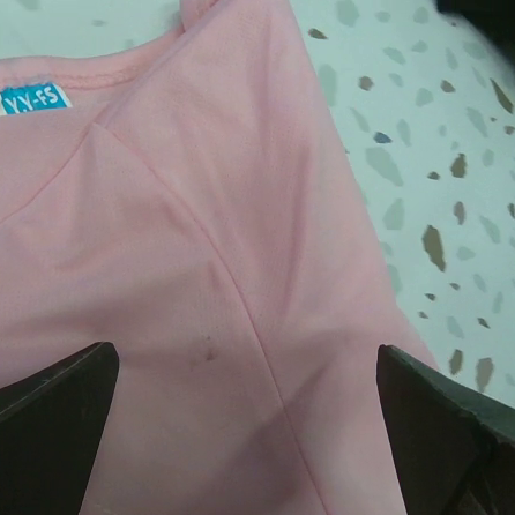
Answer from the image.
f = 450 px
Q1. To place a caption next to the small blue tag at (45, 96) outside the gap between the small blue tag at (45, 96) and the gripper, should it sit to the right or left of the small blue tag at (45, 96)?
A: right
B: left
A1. B: left

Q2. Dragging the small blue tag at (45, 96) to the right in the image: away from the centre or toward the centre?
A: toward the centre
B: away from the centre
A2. A: toward the centre

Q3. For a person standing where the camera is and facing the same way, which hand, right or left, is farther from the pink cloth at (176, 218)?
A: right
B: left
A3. A: right

